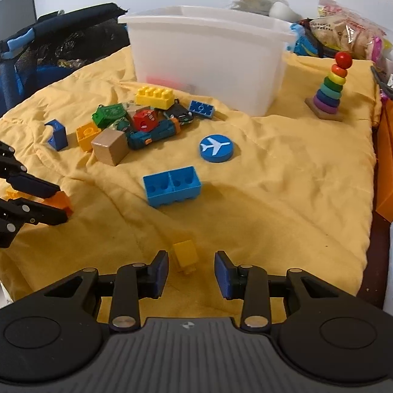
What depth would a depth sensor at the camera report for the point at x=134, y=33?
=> ~27.5 centimetres
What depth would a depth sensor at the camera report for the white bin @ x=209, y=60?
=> ~26.5 centimetres
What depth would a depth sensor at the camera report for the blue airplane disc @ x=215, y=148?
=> ~24.3 centimetres
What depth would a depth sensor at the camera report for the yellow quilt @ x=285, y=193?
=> ~21.4 centimetres
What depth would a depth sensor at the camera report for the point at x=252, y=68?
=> ~24.7 centimetres
